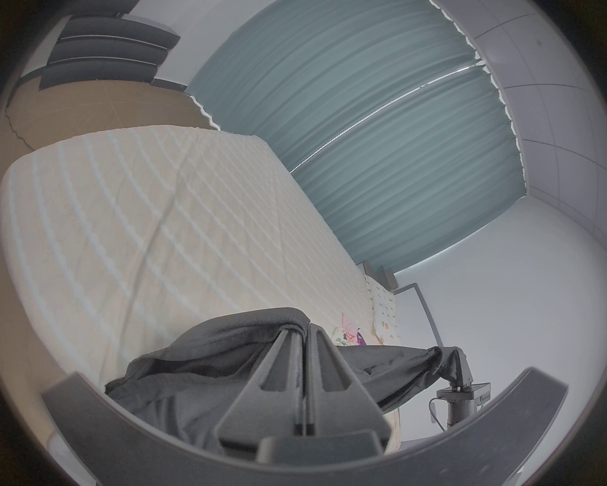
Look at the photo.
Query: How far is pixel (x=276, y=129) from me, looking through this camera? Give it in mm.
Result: 1386 millimeters
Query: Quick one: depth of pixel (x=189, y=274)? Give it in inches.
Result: 12.4 inches
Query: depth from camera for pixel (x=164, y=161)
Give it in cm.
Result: 36.4 centimeters
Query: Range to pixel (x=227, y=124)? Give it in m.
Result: 1.424 meters
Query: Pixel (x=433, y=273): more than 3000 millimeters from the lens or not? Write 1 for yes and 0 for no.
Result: 0
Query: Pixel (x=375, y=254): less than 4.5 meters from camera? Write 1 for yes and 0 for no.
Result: 1
